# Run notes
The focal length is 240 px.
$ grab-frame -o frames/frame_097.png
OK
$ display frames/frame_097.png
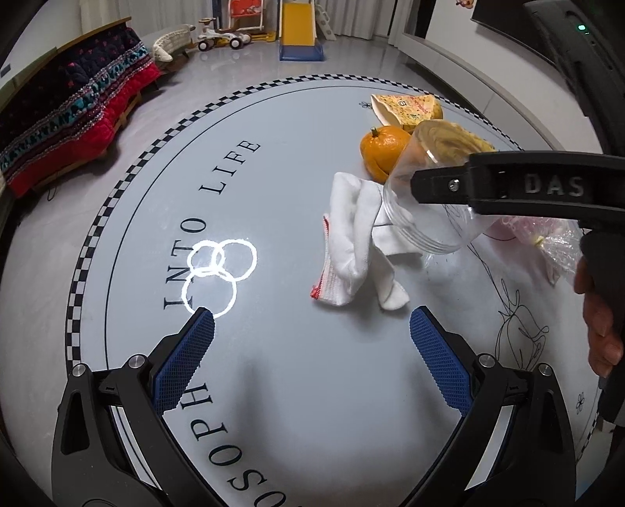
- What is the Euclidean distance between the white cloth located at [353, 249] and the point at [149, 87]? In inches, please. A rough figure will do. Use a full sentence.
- The direct distance between the white cloth located at [353, 249] and the point at [149, 87] works out to 81 in.
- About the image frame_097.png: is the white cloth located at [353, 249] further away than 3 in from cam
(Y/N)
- Y.
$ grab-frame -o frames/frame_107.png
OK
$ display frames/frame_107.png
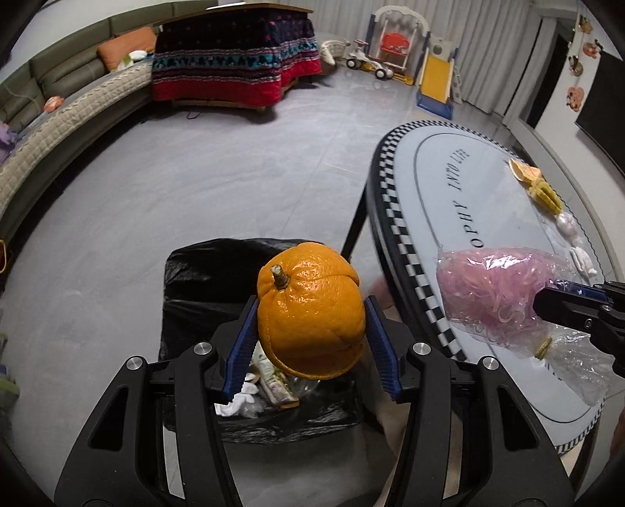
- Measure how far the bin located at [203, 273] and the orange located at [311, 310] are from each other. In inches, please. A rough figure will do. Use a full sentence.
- The distance of the bin located at [203, 273] from the orange located at [311, 310] is about 16 in.
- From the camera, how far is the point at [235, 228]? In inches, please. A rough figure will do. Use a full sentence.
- The camera sees the point at [235, 228] at a depth of 30 in.
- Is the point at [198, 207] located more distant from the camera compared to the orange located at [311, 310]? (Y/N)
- Y.
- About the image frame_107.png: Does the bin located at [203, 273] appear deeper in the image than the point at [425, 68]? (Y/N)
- N.
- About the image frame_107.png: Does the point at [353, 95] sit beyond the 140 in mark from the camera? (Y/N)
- N.
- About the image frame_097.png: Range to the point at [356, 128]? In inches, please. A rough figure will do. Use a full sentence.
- The distance from the camera to the point at [356, 128] comes out to 11 in.
